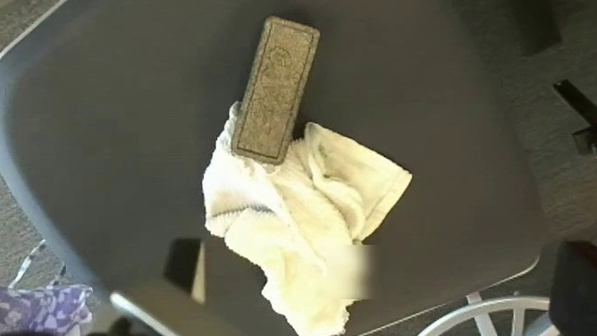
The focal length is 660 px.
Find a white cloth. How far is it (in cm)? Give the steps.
Pixel: (295, 211)
Edge pixels: (203, 187), (363, 254)
Apparent size = sqrt((363 - 203)^2 + (254 - 187)^2) = 173 px
Actual size ≈ 16.4 cm
Depth = focal length * actual size / apparent size = 660 * 16.4 / 173 = 62.6 cm
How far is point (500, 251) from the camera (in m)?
0.669
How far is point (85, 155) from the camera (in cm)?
67.7
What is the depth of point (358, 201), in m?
0.614
